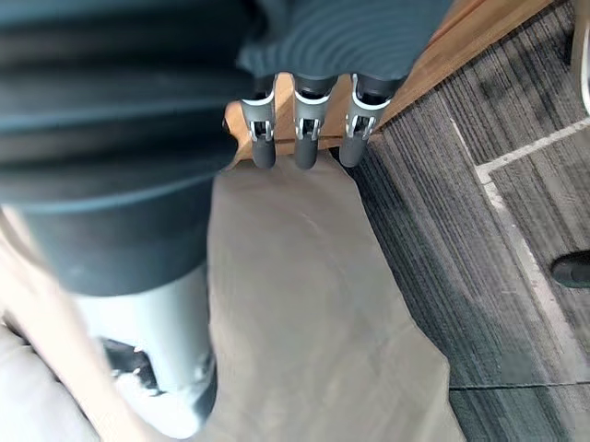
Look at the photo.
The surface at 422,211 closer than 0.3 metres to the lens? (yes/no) No
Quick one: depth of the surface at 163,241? 60 millimetres
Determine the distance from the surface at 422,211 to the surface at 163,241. 624 millimetres
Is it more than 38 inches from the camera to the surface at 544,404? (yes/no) No
